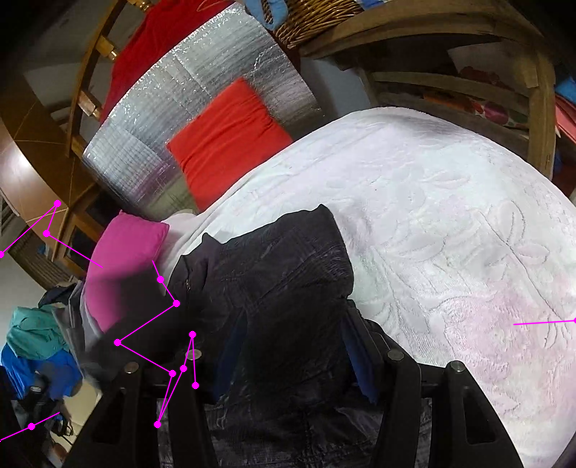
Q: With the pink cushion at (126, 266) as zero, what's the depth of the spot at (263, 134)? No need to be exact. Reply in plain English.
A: It's 17 cm farther away.
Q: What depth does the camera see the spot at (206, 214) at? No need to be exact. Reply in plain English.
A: Maybe 54 cm.
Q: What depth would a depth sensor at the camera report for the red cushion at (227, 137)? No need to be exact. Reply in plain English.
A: Depth: 61 cm.
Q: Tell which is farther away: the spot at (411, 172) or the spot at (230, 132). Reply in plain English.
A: The spot at (230, 132) is farther.
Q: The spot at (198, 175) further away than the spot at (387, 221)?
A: yes
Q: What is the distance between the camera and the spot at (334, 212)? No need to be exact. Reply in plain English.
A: Approximately 28 cm.
